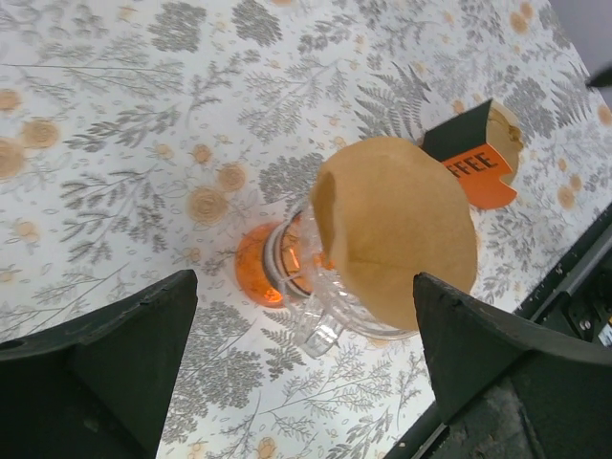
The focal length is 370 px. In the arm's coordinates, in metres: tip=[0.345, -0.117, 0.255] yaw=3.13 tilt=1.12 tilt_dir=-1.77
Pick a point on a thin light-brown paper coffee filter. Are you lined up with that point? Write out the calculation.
Thin light-brown paper coffee filter: at (394, 222)
Going straight down, the gripper lands at: (216, 302)
Gap right in the image: about 0.060 m
Gap up in the image: about 0.036 m
Image right, in the arm's axes = (cos(yaw), sin(yaw)) = (cos(3.13), sin(3.13)) = (-1.000, 0.012)
Image up, in the arm's axes = (-sin(yaw), cos(yaw)) = (-0.012, -1.000)
Move = gap right * image right + gap up * image up = 0.060 * (-1.000, 0.012) + 0.036 * (-0.012, -1.000) = (-0.060, -0.035) m
New position = tip + move = (0.345, -0.117) + (-0.060, -0.035) = (0.285, -0.152) m
Distance to move = sqrt((-0.060)^2 + (-0.035)^2) = 0.069 m
Lined up (within 0.02 m)? 0.069 >= 0.02, so no
